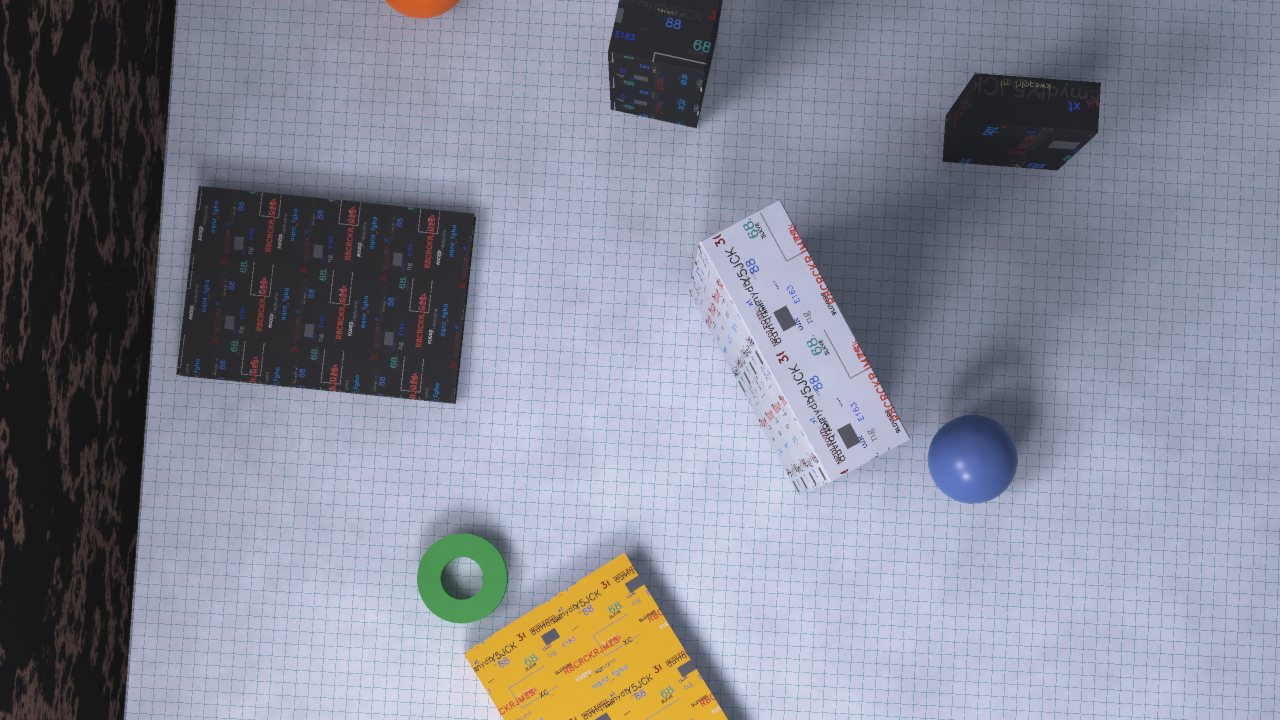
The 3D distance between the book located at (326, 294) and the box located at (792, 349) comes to 0.44 m.
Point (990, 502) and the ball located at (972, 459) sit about 0.08 m from each other.
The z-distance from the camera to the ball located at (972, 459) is 1.79 m.
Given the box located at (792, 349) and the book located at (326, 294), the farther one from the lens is the book.
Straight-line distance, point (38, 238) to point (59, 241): 0.08 m.
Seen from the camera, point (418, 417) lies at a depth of 1.85 m.
